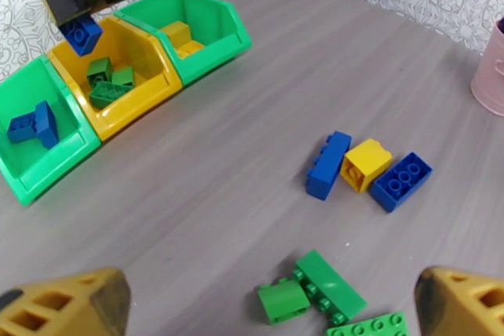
**Question:** If the pink cup slid into the blue lego at column 406, row 176, which way would the blue lego at column 406, row 176 get knocked from the camera's view, left or right? Format: JSON
**Answer:** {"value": "left"}

**Question:** Which of the two gets the larger horizontal pixel coordinate, the blue lego at column 406, row 176 or the pink cup? Format: JSON
**Answer:** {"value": "the pink cup"}

**Question:** If rows were numbered upward starting from the bottom edge, which of the yellow lego at column 367, row 161 or the pink cup would be in a higher-numbered row? Format: JSON
**Answer:** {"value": "the pink cup"}

**Question:** If a hand at the photo's centre reaches for the yellow lego at column 367, row 161, does it go right or left? Format: JSON
**Answer:** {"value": "right"}

